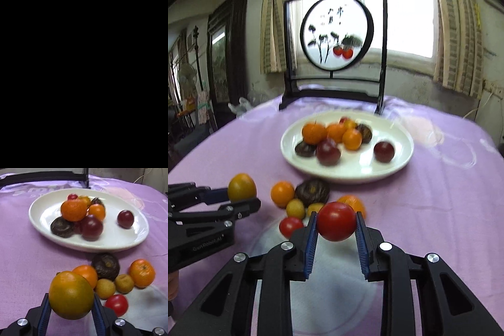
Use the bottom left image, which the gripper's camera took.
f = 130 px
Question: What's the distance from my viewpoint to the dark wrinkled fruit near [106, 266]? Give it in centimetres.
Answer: 18 cm

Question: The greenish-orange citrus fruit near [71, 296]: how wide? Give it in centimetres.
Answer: 4 cm

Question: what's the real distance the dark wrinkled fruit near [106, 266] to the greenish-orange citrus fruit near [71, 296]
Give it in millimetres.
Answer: 101 mm

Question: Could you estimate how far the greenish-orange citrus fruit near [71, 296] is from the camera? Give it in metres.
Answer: 0.09 m

